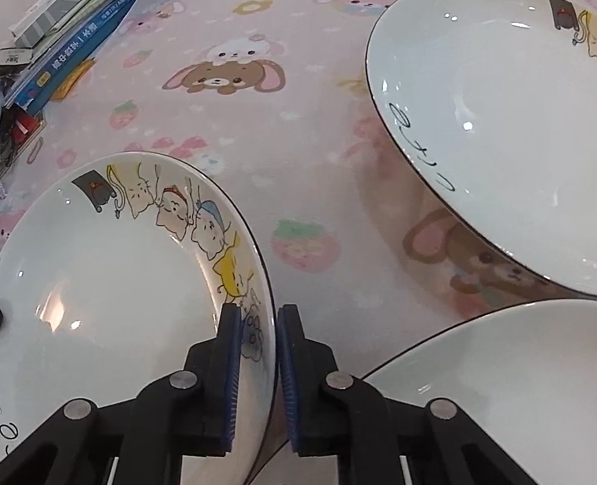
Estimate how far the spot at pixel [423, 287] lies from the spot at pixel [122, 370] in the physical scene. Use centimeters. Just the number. 14.7
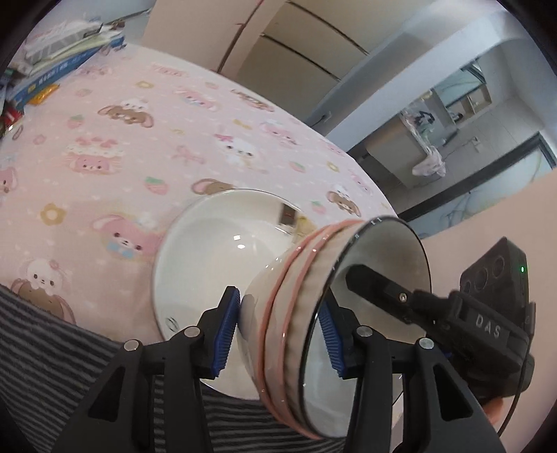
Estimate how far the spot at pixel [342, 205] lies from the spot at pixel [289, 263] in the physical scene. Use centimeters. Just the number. 33.6
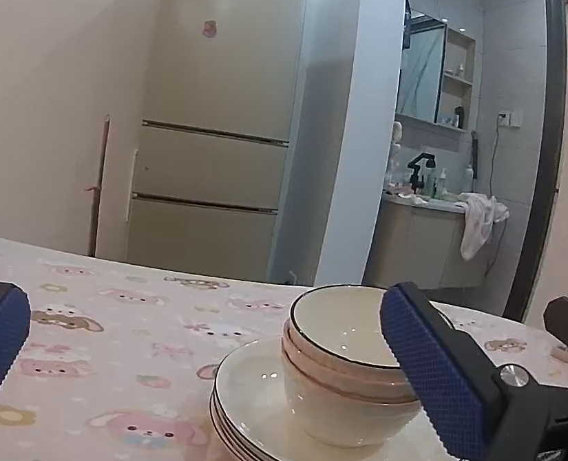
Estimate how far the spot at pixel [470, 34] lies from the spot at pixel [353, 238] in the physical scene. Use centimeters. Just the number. 164.0
